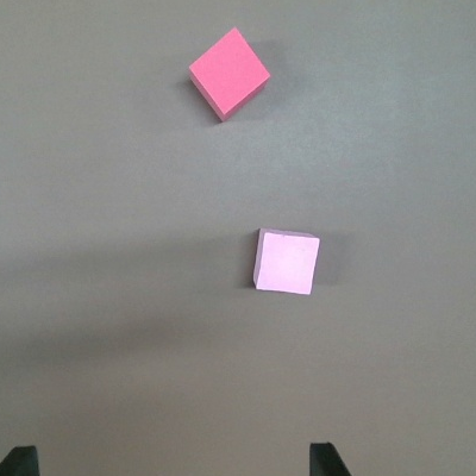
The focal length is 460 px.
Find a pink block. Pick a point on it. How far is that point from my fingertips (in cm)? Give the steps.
Where the fingertips would meet: at (176, 450), depth ≈ 16.4 cm
Pink block: at (229, 73), depth ≈ 45.8 cm
Forward = object depth - fingertip depth = 45.8 - 16.4 = 29.4 cm
Right of the fingertips ≈ 3.3 cm
Down from the fingertips ≈ -26.9 cm
Straight-line distance = √(forward² + right² + down²) = √(29.4² + 3.3² + (-26.9)²) = 40.0 cm
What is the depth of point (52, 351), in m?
0.590
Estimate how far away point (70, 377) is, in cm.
59.7
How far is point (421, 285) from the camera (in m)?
0.554
